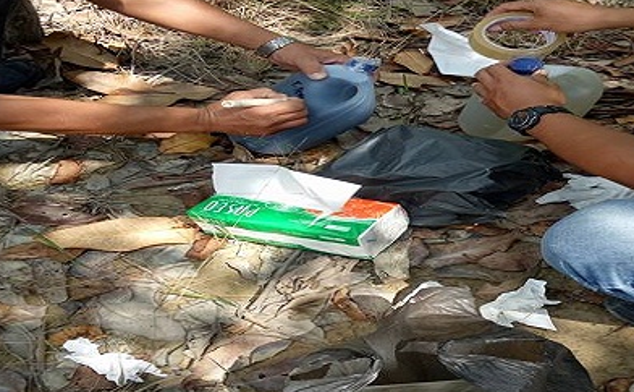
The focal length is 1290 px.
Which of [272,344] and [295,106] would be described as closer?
[272,344]

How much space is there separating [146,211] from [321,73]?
21.6 inches

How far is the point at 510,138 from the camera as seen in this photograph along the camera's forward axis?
3.14m

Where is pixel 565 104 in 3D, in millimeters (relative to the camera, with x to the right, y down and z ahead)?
(531, -196, 2747)

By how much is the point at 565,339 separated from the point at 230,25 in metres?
1.33

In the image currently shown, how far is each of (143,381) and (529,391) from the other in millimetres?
711

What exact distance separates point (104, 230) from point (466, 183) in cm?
81

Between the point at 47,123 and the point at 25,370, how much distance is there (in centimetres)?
75

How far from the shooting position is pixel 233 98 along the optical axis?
9.75ft

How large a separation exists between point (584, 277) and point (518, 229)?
1.30 ft

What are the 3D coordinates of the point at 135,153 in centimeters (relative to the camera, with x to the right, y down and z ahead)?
(-45, -11, 324)

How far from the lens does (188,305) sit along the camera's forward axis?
2.61 metres

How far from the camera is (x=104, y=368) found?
2.39 metres

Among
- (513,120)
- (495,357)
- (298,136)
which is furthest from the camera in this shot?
(298,136)

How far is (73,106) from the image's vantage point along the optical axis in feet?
9.72

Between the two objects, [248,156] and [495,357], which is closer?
[495,357]

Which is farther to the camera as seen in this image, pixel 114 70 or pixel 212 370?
pixel 114 70

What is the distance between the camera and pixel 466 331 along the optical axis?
237 centimetres

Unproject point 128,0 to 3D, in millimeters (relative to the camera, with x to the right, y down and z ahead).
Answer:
(-489, -507, 3401)

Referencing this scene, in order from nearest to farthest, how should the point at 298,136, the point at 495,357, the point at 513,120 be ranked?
the point at 495,357 → the point at 513,120 → the point at 298,136

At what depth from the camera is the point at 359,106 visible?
10.3 ft

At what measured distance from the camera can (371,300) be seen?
2.60 meters

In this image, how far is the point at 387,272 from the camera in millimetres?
2671
